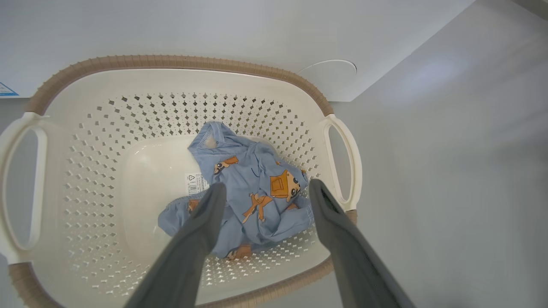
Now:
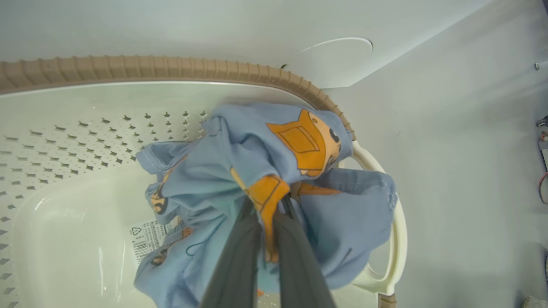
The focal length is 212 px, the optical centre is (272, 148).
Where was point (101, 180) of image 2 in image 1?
[186, 145]
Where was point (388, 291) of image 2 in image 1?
[351, 208]
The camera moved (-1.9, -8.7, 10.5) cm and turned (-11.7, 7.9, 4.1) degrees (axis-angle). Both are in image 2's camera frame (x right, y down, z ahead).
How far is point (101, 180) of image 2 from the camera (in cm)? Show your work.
Same point in image 1: (186, 145)
Lens distortion: small
Corrected for the turn = (186, 145) rotated by (11.7, -7.9, -4.1) degrees = (146, 107)
Parallax in y = 107 - 180 = -73 px
Pixels from centre = 107 - 148 = -41 px
Depth = (focal length × move down - pixels from centre × move ahead) / parallax = (212 × (-8.7) - (-41) × 10.5) / (-73) = (-1844.4 - (-430.5)) / (-73) = -1413.9 / (-73) = 19.4 cm
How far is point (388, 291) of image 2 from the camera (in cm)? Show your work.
Same point in image 1: (351, 208)
Lens distortion: small
Corrected for the turn = (351, 208) rotated by (11.7, -7.9, -4.1) degrees = (319, 157)
Parallax in y = 157 - 291 = -134 px
Pixels from centre = 157 - 148 = 9 px
Depth = (focal length × move down - pixels from centre × move ahead) / parallax = (212 × (-8.7) - 9 × 10.5) / (-134) = (-1844.4 - 94.5) / (-134) = -1938.9 / (-134) = 14.5 cm
